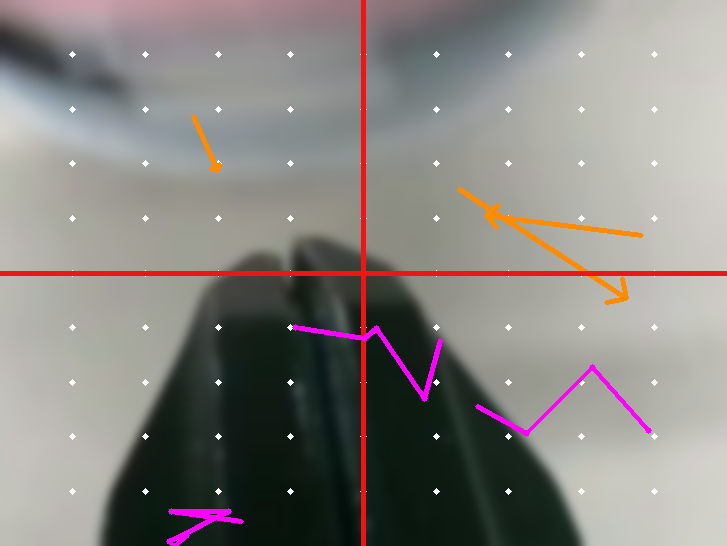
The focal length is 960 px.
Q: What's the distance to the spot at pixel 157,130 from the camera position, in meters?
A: roughly 0.114 m
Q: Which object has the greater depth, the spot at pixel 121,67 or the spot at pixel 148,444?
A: the spot at pixel 121,67
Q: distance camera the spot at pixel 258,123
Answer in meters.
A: roughly 0.114 m
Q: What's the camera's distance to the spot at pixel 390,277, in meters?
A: roughly 0.081 m
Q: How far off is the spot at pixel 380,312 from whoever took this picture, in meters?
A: roughly 0.075 m
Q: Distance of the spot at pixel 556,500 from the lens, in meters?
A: roughly 0.069 m
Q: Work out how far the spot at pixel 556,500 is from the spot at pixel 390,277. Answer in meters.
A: roughly 0.022 m
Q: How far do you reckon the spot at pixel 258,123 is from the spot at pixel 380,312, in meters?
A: roughly 0.047 m
